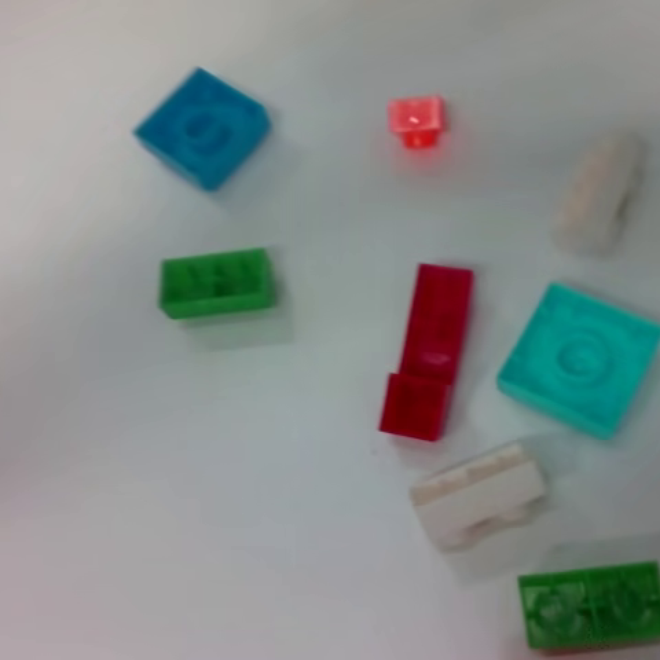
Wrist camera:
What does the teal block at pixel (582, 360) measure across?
32 mm.
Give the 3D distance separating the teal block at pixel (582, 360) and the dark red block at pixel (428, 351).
40 mm.
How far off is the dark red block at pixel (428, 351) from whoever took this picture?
224 mm.
